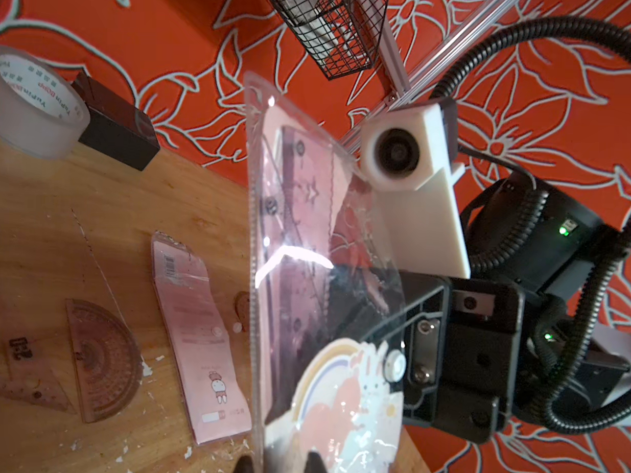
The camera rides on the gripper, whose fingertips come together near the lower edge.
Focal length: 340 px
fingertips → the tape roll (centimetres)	38.1
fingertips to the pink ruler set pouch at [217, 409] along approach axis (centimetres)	18.6
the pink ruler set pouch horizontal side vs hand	left
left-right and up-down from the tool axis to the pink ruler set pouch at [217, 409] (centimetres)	left: 5.8 / down: 17.7
